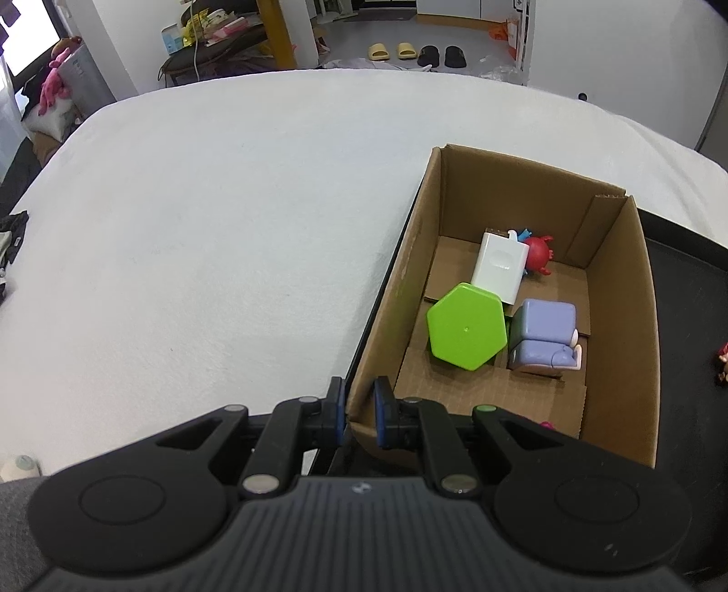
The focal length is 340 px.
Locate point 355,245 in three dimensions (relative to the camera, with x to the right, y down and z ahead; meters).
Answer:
(-0.004, -0.055, 0.301)

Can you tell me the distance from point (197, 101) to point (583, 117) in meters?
0.719

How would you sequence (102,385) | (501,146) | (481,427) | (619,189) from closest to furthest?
(481,427) < (619,189) < (102,385) < (501,146)

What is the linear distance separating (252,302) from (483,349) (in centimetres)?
19.6

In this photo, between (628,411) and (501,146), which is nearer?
(628,411)

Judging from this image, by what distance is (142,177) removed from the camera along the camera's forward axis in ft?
1.443

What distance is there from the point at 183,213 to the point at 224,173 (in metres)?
0.076

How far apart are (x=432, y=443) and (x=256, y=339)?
0.217 metres

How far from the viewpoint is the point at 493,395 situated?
207mm

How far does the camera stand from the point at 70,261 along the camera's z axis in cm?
37.8

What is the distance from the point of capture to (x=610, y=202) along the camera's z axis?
183mm

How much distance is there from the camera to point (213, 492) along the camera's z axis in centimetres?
5.4

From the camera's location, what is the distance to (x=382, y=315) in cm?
15.3

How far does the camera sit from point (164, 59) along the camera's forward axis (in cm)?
104.3

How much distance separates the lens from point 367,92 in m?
0.453

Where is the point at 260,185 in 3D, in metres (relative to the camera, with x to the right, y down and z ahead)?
(-0.115, -0.141, 0.366)

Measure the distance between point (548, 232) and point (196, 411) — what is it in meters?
0.312

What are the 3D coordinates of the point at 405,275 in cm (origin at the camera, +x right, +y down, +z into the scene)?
(2.3, -1.6, 17.1)

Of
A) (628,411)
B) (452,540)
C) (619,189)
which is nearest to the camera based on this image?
(452,540)

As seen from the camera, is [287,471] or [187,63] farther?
[187,63]

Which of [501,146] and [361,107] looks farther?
[361,107]

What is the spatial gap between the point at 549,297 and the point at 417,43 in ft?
6.650

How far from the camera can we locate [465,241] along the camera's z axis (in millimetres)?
273
